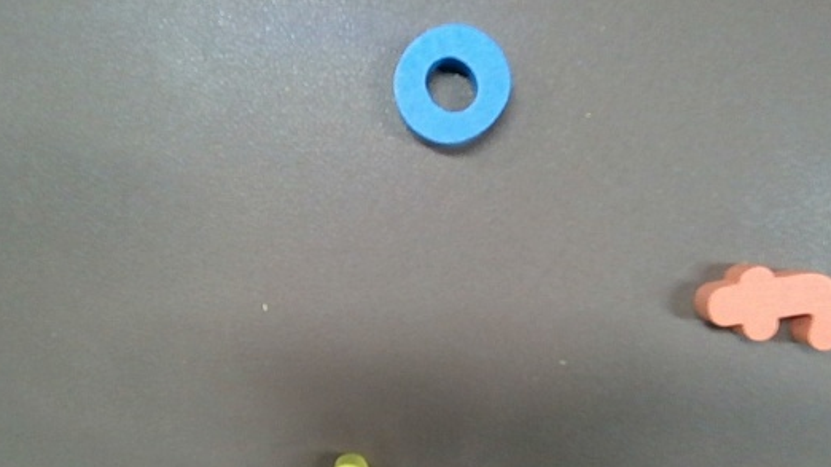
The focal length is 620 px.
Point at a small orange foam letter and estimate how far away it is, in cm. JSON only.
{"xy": [752, 302], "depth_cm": 13.6}
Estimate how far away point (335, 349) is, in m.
0.15
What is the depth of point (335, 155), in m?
0.14
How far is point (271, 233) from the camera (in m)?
0.14
